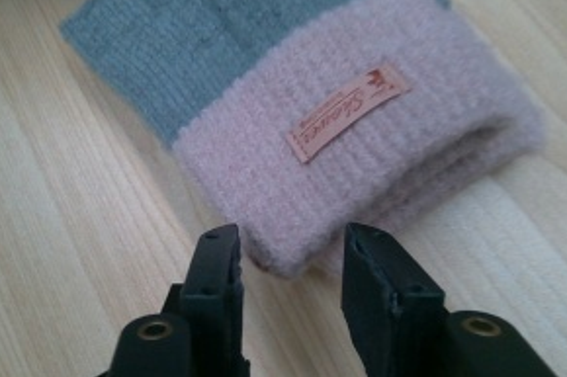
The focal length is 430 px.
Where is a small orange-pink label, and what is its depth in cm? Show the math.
Location: (390, 84)
Endpoints: (333, 93), (353, 122)
Apparent size = √((353 - 333)² + (122 - 93)²) = 35 px
Physical size ≈ 1.0 cm
Distance from the camera = focal length × physical size / apparent size = 430 × 1.0 / 35 = 12.3 cm
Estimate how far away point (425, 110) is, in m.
0.118
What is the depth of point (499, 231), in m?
0.131
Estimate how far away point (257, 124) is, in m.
0.127
